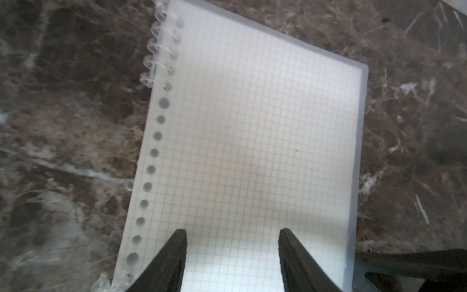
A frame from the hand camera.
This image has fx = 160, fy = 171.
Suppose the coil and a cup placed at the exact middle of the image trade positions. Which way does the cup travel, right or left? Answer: Left.
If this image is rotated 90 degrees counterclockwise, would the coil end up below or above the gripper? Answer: Below.
